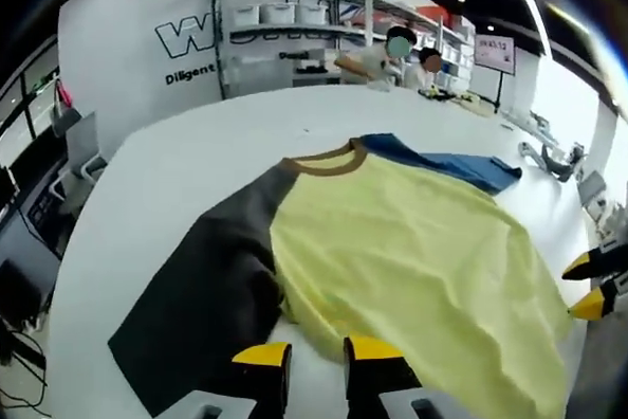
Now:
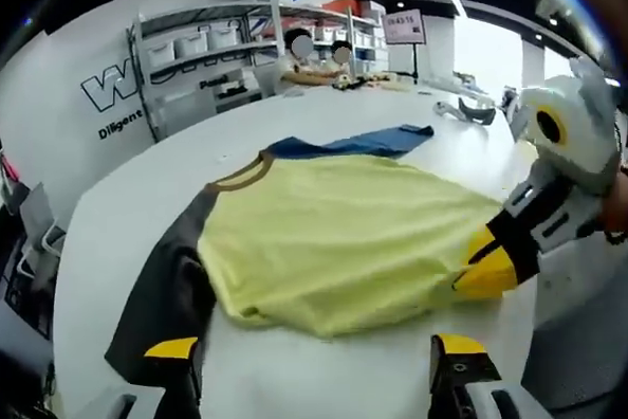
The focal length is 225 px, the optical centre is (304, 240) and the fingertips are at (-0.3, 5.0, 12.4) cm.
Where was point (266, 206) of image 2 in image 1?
[356, 207]
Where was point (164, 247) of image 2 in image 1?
[217, 221]
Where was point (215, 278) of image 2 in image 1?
[286, 278]
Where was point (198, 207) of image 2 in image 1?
[270, 184]
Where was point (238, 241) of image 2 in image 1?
[319, 241]
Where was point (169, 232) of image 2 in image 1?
[227, 204]
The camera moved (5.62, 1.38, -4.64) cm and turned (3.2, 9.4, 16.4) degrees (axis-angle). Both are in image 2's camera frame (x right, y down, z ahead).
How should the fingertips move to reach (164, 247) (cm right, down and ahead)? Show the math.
Match in image 1: (217, 221)
Lens distortion: large, but it has little effect on this depth
Without the rotation = (217, 221) rotated by (-3.2, -9.4, -16.4) degrees = (172, 265)
Parallax in y = 265 - 247 = 18 px
Pixels from centre = 265 - 240 = 25 px
Depth = (focal length · move down - pixels from centre · move ahead) / parallax = (225 · 1.38 - 25 · (-4.64)) / 18 = (310.5 - (-116)) / 18 = 426.5 / 18 = 23.7 cm
Right of the camera ≈ -17.2 cm
Down from the camera ≈ 0.8 cm
From the fingertips = (right, down, depth) - fingertips = (-17.2, 0.8, 23.7) - (-0.3, 5.0, 12.4) = (-16.9, -4.2, 11.3) cm
Between the fingers? no
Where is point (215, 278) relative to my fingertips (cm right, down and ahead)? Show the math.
Match in image 1: (286, 278)
Lens distortion: too large to triangulate
Depth ≈ 18.9 cm
Right of the camera ≈ -8.0 cm
Down from the camera ≈ 3.4 cm
From the fingertips = (right, down, depth) - fingertips = (-8.0, 3.4, 18.9) - (-0.3, 5.0, 12.4) = (-7.7, -1.6, 6.5) cm
Between the fingers? no
